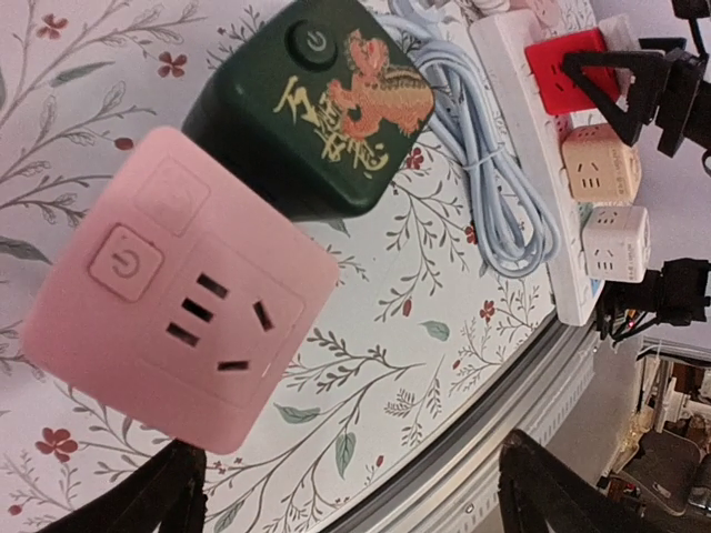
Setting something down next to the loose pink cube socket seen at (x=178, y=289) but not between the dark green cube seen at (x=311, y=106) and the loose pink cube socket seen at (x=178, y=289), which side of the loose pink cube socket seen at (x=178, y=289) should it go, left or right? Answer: Left
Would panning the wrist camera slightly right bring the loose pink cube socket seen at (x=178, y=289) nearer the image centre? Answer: No
